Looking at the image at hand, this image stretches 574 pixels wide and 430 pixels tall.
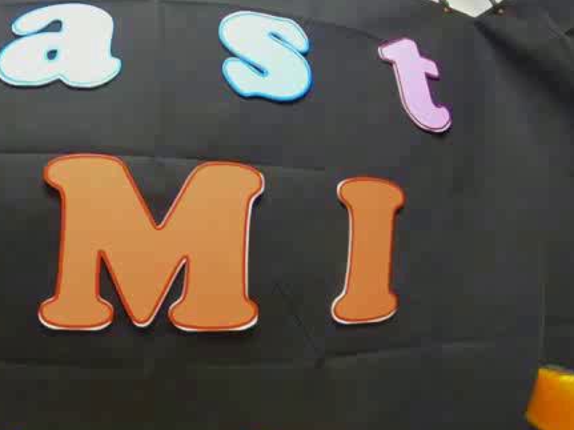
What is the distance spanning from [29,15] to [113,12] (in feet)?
0.52

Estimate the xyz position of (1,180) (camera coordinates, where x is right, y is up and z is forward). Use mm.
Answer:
(-436, 71, 554)

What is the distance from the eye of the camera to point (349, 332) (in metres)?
0.77

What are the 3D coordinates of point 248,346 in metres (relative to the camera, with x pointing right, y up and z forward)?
(-0.056, -0.249, 0.685)

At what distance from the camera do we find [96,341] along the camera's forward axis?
1.923 ft

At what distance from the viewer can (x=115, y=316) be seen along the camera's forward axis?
602mm

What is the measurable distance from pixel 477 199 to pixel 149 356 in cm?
80.1

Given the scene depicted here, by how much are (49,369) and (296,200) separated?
52.5 cm

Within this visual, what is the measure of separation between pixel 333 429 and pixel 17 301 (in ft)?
2.12

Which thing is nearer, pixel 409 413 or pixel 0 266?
pixel 0 266

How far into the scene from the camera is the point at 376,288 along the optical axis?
0.80 meters

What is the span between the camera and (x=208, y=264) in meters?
0.66

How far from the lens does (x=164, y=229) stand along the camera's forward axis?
64.1 cm

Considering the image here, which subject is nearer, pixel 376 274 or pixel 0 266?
pixel 0 266

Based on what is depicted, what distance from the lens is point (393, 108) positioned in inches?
34.25

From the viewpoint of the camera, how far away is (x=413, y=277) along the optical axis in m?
0.84

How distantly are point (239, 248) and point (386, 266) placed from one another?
1.001ft

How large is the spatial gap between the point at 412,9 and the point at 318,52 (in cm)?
39.9

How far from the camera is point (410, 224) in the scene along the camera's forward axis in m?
0.85

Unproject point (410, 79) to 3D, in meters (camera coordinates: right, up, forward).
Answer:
(0.307, 0.345, 0.916)

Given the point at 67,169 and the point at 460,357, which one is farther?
the point at 460,357
